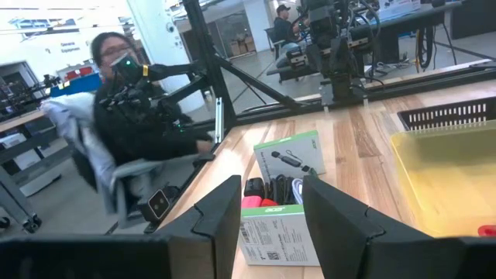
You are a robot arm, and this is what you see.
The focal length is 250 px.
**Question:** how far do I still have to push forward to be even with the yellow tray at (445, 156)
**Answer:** 10.0 inches

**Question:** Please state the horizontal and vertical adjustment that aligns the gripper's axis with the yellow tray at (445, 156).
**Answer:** right 11.4 inches, then down 3.9 inches

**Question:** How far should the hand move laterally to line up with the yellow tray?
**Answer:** right 11.4 inches

